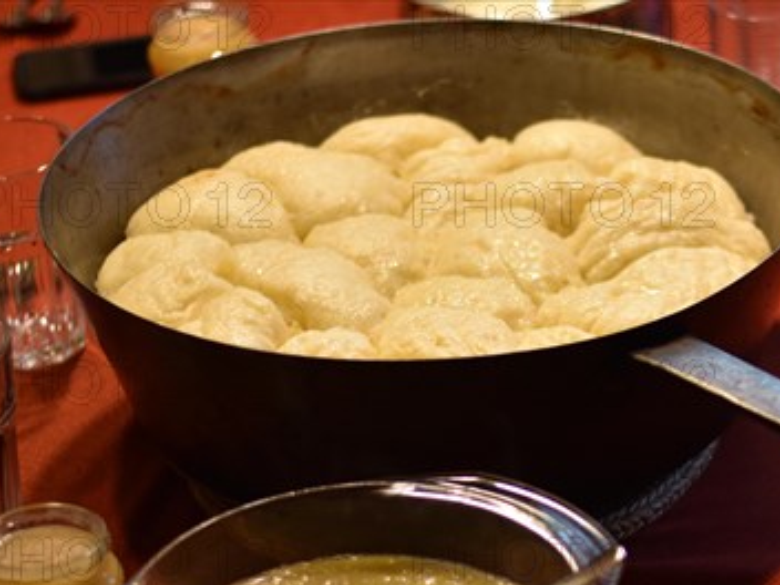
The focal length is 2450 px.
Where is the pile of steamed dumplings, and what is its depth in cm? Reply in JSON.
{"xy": [430, 240], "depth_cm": 132.9}
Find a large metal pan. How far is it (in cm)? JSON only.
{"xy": [572, 386], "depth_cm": 111.9}
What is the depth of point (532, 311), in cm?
126.7
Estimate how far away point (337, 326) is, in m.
1.24
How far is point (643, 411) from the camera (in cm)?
114.6
